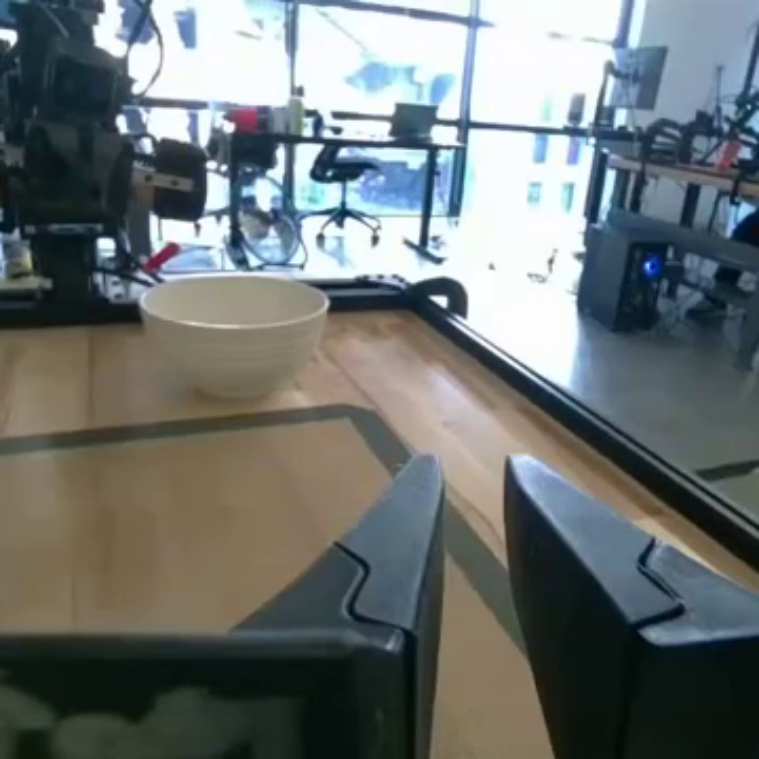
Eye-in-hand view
Measured across, the white bowl at (222, 306) comes to 5.1 inches.
